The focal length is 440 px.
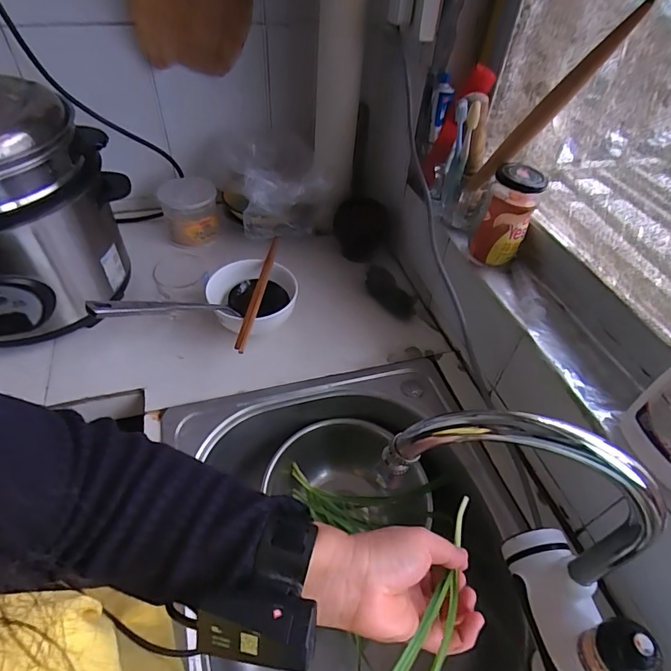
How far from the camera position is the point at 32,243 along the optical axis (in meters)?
0.562

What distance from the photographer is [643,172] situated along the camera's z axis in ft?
1.510

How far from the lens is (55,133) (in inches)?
21.20

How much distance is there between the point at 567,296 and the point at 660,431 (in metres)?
0.275

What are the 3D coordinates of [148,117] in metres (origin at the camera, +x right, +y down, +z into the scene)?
(-0.334, -0.388, 0.792)

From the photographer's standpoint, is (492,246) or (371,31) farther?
(371,31)

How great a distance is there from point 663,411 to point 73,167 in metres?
0.715

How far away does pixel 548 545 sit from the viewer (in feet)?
1.413

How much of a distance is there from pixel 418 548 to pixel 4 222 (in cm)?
57.5

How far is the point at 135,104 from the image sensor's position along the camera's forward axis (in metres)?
0.785

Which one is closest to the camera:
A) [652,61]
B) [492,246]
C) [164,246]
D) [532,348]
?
[652,61]

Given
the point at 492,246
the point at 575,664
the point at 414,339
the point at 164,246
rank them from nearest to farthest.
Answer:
the point at 575,664 < the point at 492,246 < the point at 414,339 < the point at 164,246

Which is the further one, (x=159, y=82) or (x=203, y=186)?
(x=203, y=186)

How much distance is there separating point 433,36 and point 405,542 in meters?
0.667

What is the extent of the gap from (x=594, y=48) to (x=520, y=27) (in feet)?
0.473

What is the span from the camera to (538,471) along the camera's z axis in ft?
1.808

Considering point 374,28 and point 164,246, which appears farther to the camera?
point 164,246

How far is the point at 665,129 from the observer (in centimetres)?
43.1

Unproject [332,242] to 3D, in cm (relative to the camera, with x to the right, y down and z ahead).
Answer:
(-0.5, -18.7, 89.4)

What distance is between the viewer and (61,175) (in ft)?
1.848

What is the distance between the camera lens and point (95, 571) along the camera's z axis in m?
0.275

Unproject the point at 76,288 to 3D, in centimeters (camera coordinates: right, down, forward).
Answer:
(-38.4, -7.0, 65.9)

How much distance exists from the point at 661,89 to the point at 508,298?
0.262m
